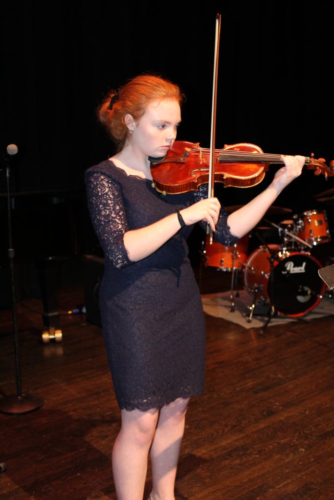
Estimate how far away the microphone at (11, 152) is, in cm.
277.4
